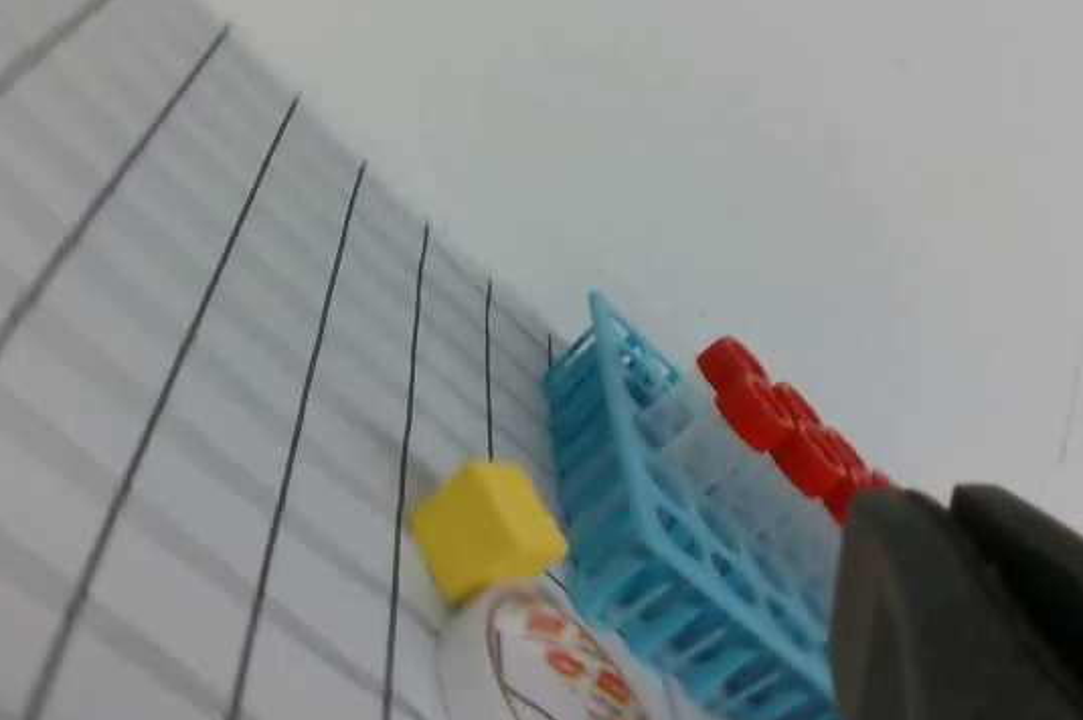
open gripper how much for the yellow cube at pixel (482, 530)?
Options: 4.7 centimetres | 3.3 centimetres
4.7 centimetres

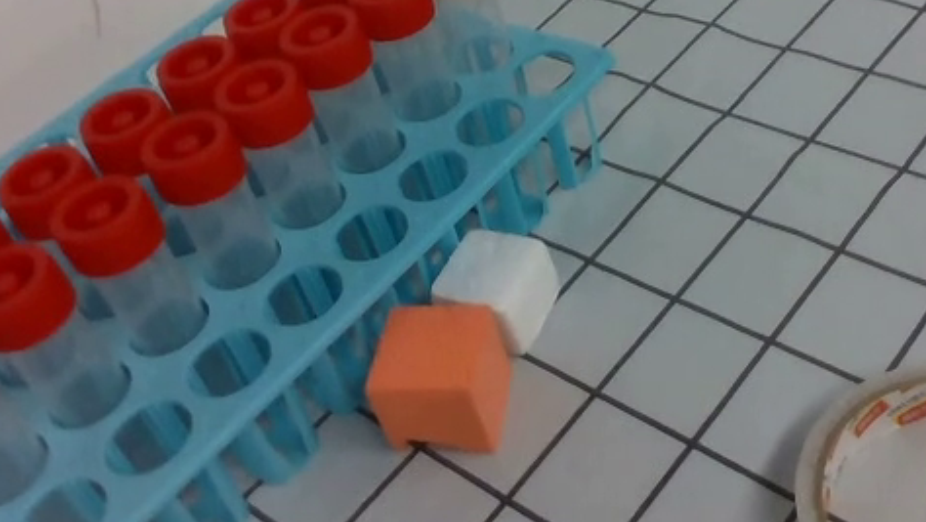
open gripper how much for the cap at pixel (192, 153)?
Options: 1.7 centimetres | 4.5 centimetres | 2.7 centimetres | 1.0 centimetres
2.7 centimetres

